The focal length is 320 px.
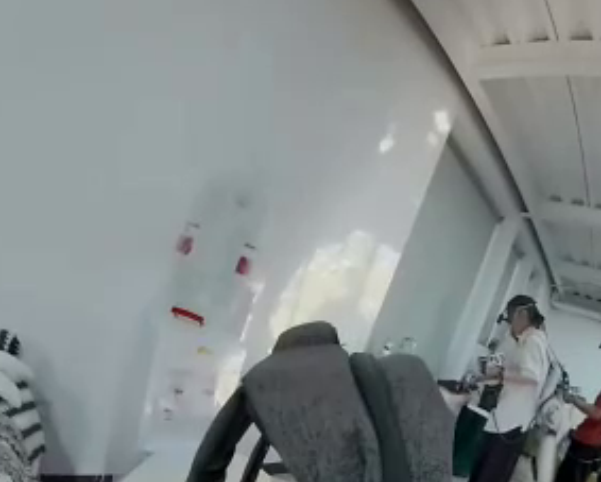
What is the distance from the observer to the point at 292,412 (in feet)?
0.281

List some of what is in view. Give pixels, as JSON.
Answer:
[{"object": "grey strap", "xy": [389, 476]}]

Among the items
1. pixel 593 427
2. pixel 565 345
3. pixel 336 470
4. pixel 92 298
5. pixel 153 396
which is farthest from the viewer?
pixel 565 345

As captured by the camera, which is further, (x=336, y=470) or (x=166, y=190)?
(x=166, y=190)

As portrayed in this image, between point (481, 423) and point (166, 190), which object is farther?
point (481, 423)

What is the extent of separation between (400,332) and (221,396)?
167.4 cm

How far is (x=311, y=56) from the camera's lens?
141.3cm

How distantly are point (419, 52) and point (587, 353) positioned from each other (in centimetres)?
449.1

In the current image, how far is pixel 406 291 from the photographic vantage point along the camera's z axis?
2.288 m

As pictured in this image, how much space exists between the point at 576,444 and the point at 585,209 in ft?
7.534

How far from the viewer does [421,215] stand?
226.6cm

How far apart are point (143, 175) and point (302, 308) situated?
2.950ft

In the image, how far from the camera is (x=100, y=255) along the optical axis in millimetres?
1065

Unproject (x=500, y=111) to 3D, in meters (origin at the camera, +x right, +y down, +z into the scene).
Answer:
(1.369, -1.028, 2.081)

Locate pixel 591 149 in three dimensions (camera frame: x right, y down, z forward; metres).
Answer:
(2.130, -0.869, 1.902)

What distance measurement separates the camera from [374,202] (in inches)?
68.94

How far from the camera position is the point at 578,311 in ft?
11.498

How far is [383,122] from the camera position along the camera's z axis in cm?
170.6
